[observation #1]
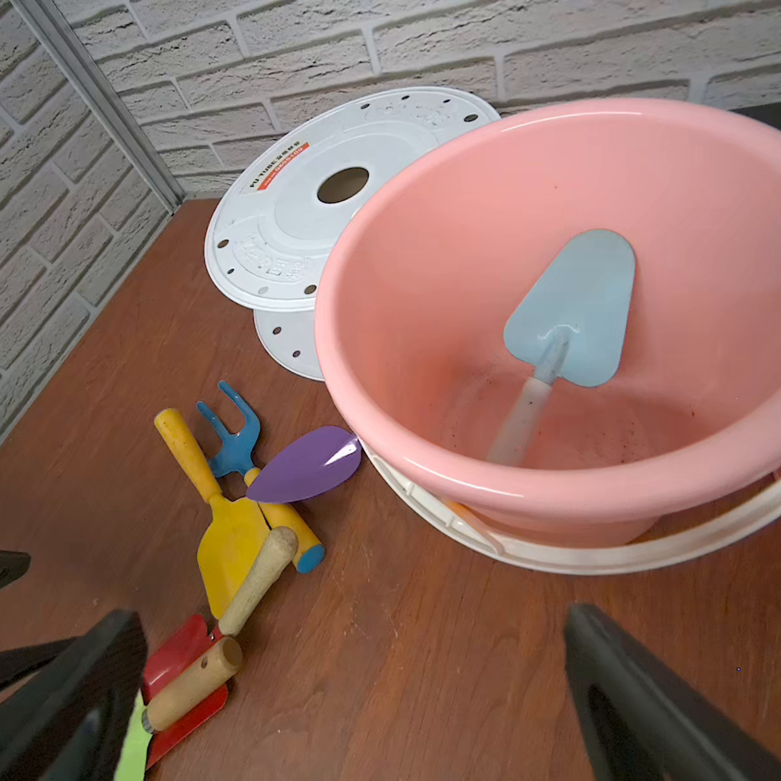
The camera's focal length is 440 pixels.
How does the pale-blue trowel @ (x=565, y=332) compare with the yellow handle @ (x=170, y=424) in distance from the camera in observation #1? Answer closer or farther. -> closer
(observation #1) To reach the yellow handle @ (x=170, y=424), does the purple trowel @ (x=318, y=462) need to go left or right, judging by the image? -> left
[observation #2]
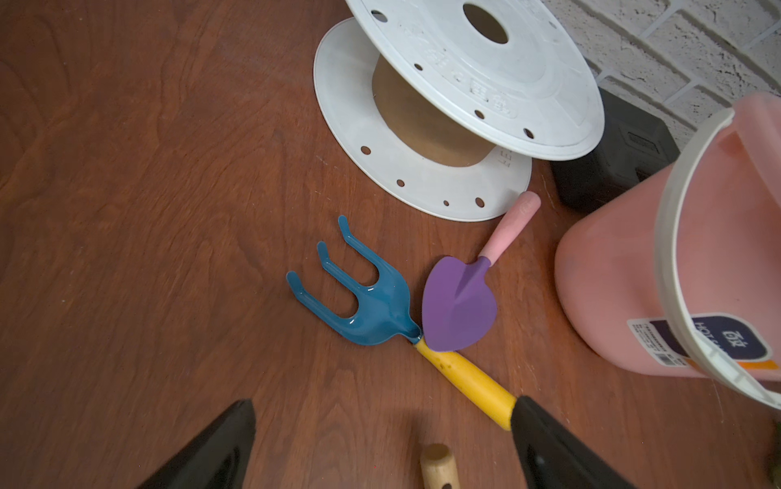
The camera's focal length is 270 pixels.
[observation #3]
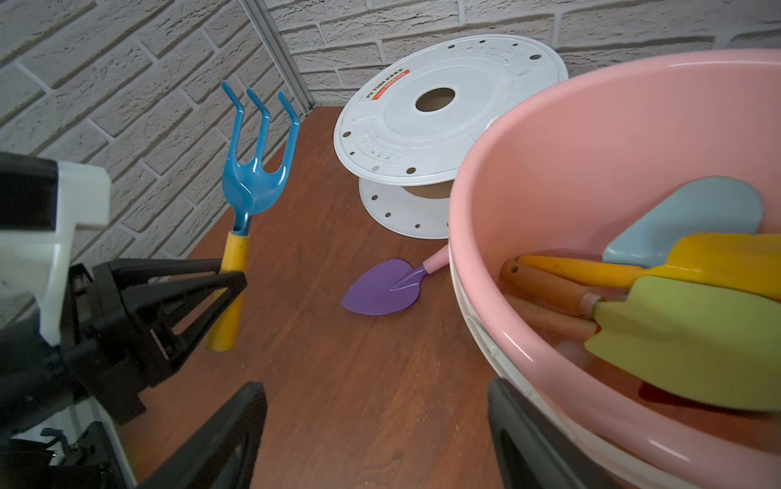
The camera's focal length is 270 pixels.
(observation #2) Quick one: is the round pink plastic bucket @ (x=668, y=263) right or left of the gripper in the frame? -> right
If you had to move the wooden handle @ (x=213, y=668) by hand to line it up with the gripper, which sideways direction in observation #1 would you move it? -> right
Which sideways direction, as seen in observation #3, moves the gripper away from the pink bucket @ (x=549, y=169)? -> left
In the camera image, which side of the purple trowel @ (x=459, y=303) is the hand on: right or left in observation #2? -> left
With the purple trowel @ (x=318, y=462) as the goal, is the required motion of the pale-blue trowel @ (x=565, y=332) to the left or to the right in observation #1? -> left
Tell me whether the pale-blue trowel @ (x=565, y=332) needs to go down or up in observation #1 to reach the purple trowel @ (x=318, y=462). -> down
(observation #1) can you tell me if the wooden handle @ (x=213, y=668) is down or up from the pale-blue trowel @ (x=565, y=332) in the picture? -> down
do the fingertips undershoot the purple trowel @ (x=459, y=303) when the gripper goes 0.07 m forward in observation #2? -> yes
